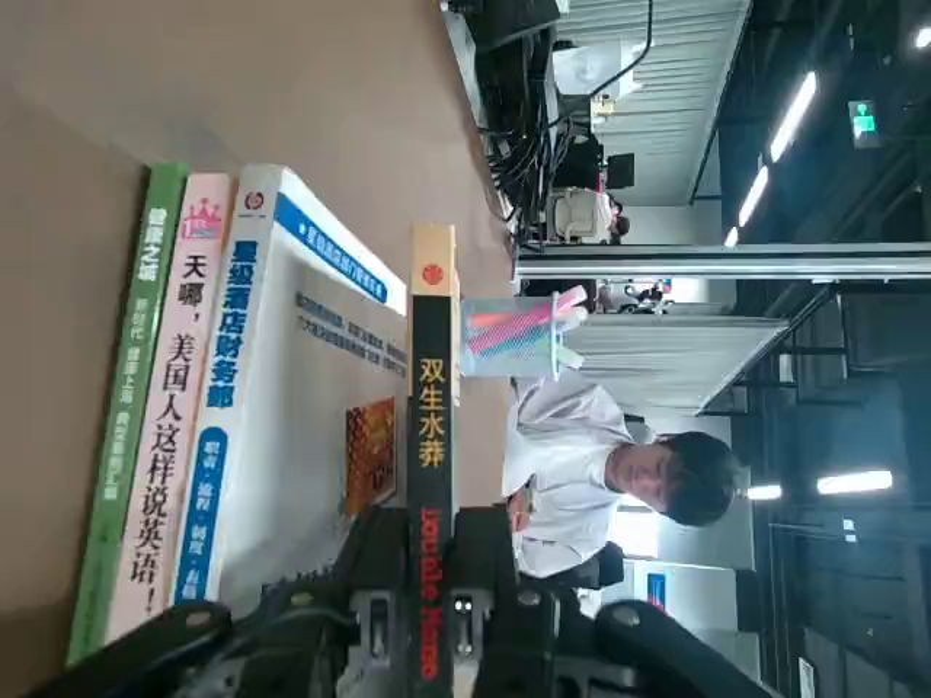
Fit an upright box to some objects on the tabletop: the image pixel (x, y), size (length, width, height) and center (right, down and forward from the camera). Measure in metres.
1. pink book: [147, 556], [0.133, 0.003, 0.028], [-0.092, 0.012, 0.163] m

